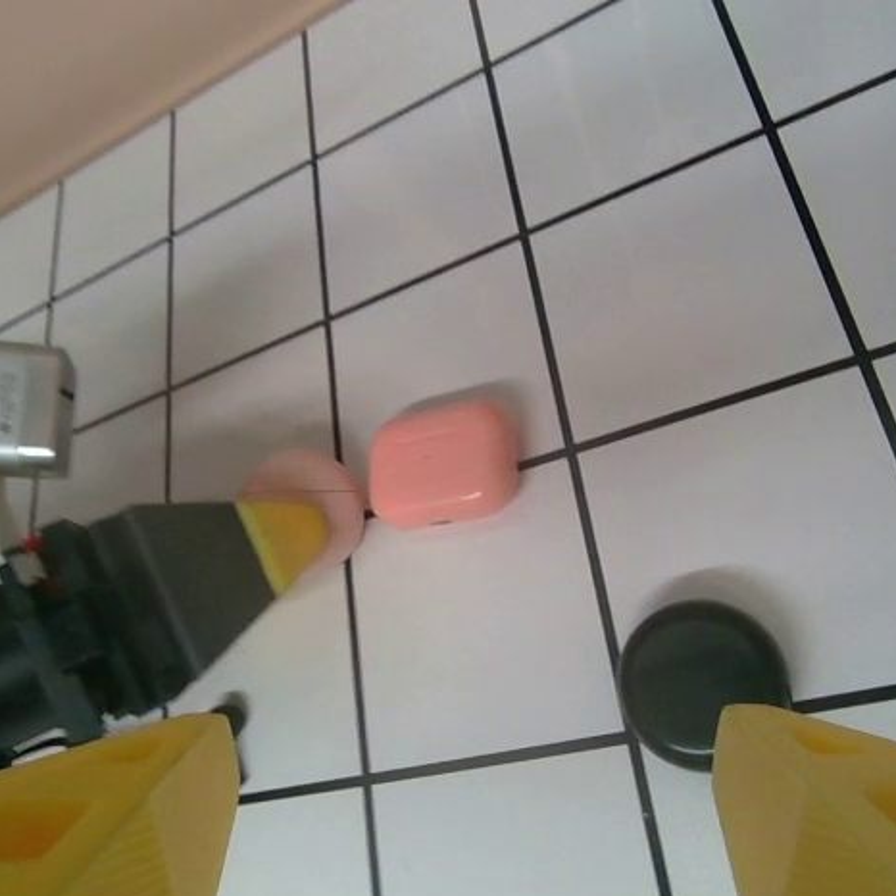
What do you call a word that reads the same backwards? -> A palindrome
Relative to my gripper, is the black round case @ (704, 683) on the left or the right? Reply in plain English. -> In this image, the black round case @ (704, 683) sits on the gripper's right.
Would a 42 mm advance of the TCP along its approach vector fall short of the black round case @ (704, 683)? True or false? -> True.
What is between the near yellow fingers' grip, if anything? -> The near yellow fingers are open and don't appear to be gripping anything.
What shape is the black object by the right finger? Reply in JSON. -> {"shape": "round"}
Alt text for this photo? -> A robot's view of a white tiled surface with a pink case, a round black object and another gripper reaching in from the left.
